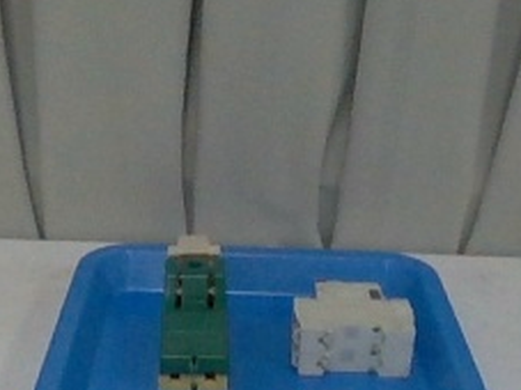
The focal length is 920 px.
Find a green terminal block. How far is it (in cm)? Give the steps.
Location: (193, 297)
Endpoints: (164, 315), (226, 315)
Size in pixels = 226 − 164 = 62 px
Real size ≈ 4.0 cm
Depth = focal length × real size / size in pixels = 920 × 4.0 / 62 = 59.4 cm
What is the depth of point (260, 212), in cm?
72.5
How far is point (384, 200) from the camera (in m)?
0.714
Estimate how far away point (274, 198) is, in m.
0.717
